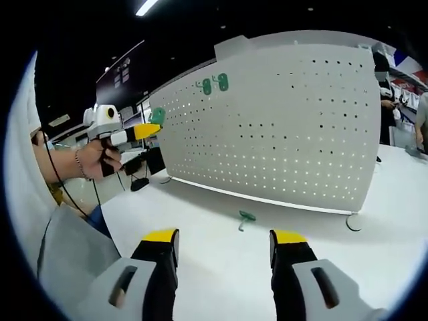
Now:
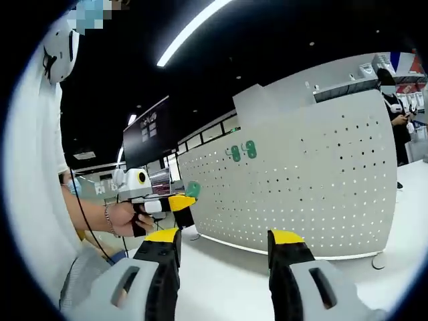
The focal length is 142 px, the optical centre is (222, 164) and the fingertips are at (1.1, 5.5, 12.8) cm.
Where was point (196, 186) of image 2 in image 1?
[161, 112]
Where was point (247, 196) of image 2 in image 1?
[216, 131]
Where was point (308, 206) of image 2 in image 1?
[281, 145]
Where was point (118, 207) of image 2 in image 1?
[86, 147]
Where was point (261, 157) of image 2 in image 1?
[232, 90]
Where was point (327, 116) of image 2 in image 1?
[308, 57]
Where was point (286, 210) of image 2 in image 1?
[257, 147]
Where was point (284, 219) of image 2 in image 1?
[254, 156]
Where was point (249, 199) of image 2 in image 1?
[219, 134]
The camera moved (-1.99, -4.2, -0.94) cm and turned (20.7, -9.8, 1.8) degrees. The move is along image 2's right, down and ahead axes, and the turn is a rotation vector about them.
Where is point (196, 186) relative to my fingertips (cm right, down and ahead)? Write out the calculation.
Same point in image 1: (161, 112)
Lens distortion: too large to triangulate
Depth by eye ≈ 25.9 cm
Right of the camera ≈ -4.9 cm
Down from the camera ≈ 4.0 cm
From the fingertips = (right, down, depth) − fingertips = (-4.9, 4.0, 25.9) − (1.1, 5.5, 12.8) = (-6.0, -1.5, 13.1) cm
Between the fingers? no
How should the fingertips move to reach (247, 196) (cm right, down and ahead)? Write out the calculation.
Same point in image 1: (216, 131)
Lens distortion: too large to triangulate
Depth by eye ≈ 37.9 cm
Right of the camera ≈ 6.8 cm
Down from the camera ≈ 8.8 cm
From the fingertips = (right, down, depth) − fingertips = (6.8, 8.8, 37.9) − (1.1, 5.5, 12.8) = (5.7, 3.3, 25.1) cm
Between the fingers? no
